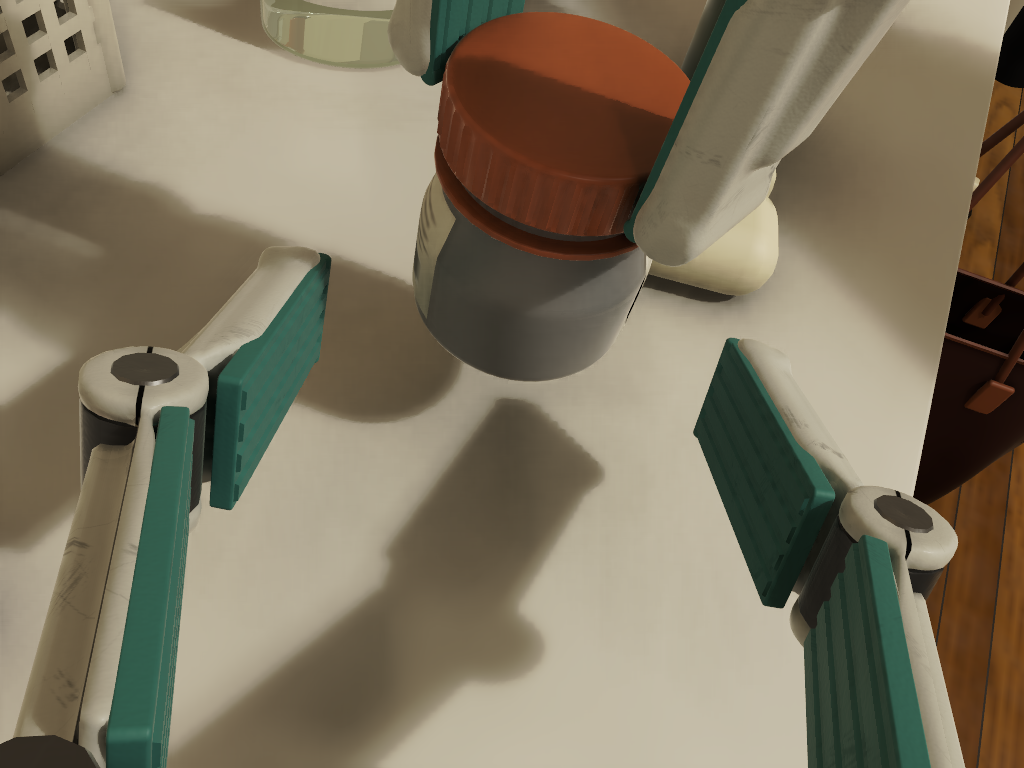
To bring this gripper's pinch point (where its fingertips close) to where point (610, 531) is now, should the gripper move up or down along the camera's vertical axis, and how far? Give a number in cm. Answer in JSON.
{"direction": "down", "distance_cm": 3.6}

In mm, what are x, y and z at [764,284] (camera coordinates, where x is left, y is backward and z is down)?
(-78, -268, -31)

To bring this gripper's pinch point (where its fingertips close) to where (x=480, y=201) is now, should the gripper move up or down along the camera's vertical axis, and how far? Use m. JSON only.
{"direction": "up", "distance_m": 0.032}

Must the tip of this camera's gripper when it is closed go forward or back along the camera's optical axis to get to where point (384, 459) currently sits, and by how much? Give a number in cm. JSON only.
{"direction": "forward", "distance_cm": 3.6}

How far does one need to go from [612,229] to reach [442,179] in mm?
33

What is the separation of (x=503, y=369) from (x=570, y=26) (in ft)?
0.220

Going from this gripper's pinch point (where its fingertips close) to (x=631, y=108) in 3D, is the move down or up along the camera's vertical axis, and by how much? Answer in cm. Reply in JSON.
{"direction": "up", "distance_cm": 4.7}

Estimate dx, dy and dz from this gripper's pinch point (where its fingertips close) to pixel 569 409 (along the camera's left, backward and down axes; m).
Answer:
(-0.013, -0.055, 0.007)

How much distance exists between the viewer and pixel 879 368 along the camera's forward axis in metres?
0.256

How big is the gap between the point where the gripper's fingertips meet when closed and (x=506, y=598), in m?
0.054

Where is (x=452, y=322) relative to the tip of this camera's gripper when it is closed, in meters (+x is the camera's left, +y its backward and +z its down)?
(0.014, -0.003, -0.012)

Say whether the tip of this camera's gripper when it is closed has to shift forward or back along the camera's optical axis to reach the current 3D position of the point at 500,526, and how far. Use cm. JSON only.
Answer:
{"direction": "forward", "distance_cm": 3.2}

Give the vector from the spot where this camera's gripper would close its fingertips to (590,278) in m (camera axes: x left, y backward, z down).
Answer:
(-0.013, 0.011, -0.019)

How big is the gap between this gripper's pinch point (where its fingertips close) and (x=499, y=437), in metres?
0.048

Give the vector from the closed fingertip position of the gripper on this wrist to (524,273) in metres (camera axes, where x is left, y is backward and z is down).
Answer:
(-0.001, 0.013, -0.019)

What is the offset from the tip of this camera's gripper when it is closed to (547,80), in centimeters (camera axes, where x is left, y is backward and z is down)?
(-0.4, 2.2, -5.2)

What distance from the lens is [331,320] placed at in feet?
0.754

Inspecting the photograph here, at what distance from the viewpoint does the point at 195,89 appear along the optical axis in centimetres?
27.1

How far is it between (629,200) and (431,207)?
1.69 inches

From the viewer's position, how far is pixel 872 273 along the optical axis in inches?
11.01
